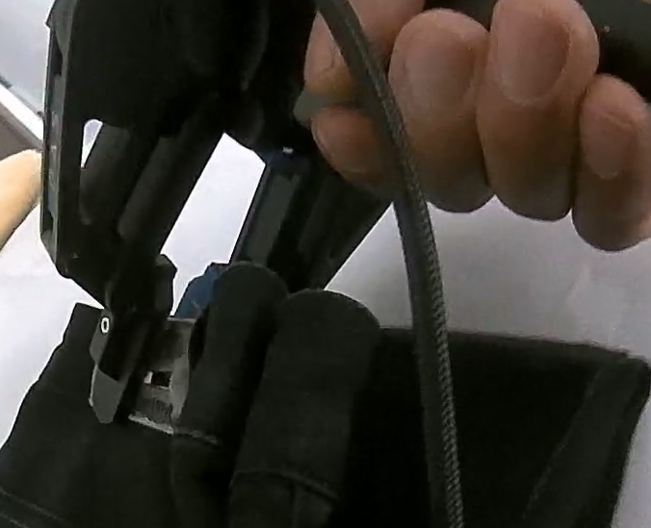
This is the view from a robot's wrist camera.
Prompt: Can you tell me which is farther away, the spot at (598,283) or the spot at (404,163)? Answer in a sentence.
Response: Between the spot at (404,163) and the spot at (598,283), the one that lies farther from the camera is the spot at (598,283).

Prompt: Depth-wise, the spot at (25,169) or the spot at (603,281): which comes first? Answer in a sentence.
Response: In this photo, of the spot at (25,169) and the spot at (603,281), the one closer to the camera is the spot at (603,281).

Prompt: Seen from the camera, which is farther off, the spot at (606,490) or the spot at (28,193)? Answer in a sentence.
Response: Between the spot at (606,490) and the spot at (28,193), the greater distance from the camera belongs to the spot at (28,193).

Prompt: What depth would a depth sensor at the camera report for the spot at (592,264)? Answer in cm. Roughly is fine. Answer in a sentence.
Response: From where the picture was taken, the spot at (592,264) is about 22 cm away.

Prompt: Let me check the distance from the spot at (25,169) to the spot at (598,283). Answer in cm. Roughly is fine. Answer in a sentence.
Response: A string stretched from the spot at (25,169) to the spot at (598,283) would measure 114 cm.

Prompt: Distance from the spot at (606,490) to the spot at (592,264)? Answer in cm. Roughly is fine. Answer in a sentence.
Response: As the crow flies, the spot at (592,264) to the spot at (606,490) is 10 cm.

